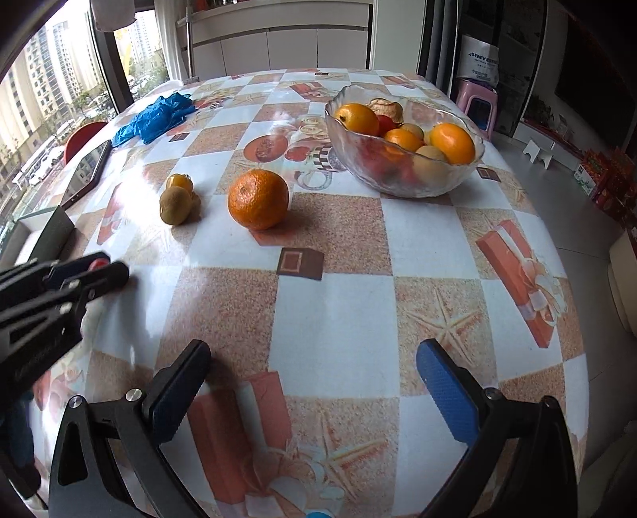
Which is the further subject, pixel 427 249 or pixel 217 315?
pixel 427 249

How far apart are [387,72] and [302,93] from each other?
0.261 m

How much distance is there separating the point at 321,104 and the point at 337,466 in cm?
35.7

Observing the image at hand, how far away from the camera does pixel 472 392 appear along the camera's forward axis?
0.063 metres

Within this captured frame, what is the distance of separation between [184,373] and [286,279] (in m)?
0.074

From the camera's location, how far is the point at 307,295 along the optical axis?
0.426 feet

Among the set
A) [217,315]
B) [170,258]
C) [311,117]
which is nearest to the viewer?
[217,315]

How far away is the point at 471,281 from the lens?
13.1 centimetres

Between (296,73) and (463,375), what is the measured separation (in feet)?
1.738

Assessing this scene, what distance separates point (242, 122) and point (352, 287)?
0.240 meters

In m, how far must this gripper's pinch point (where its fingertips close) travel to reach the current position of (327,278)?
0.034

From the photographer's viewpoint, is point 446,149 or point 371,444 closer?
point 371,444

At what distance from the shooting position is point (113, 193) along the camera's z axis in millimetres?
192

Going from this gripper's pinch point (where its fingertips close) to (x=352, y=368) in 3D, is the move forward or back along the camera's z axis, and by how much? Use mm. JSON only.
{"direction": "back", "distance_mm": 20}

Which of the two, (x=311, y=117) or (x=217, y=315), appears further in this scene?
(x=311, y=117)

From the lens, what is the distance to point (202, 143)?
0.730 feet

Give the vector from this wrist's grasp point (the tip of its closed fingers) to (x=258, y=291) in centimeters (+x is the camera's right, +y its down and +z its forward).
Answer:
(-3.0, -2.6, 0.2)

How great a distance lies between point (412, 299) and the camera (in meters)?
0.127

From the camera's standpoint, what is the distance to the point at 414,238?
0.489 feet

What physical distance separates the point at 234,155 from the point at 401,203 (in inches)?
6.06

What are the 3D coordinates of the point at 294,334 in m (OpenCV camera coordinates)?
(-0.009, 0.031, 0.119)

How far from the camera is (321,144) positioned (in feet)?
0.682

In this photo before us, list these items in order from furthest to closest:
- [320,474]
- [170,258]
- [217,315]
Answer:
1. [170,258]
2. [217,315]
3. [320,474]

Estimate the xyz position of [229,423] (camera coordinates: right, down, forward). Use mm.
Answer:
(-39, 71, 95)

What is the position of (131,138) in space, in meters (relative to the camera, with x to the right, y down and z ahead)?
(-0.292, -0.216, 0.270)

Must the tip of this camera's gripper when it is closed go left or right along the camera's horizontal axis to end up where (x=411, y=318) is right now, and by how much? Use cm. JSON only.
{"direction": "right", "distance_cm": 5.2}

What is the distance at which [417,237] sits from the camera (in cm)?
14.9
